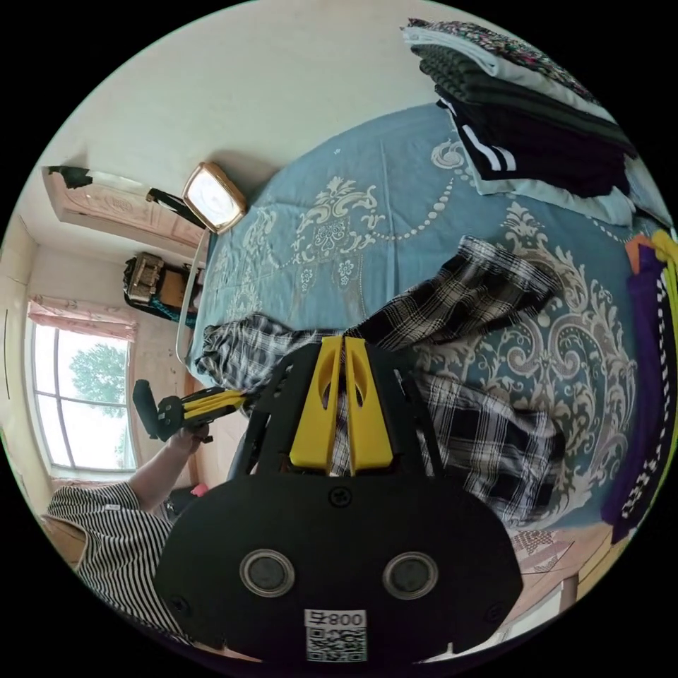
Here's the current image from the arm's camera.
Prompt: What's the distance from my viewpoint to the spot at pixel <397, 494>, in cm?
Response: 4.5 centimetres

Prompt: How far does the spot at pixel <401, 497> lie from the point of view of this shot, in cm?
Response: 4.4 centimetres

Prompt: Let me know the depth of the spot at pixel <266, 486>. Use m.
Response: 0.046 metres

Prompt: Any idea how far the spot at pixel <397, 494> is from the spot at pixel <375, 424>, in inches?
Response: 1.2 inches

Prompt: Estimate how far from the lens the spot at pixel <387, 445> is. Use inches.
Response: 2.5 inches

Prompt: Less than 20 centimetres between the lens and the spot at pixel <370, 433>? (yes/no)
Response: yes

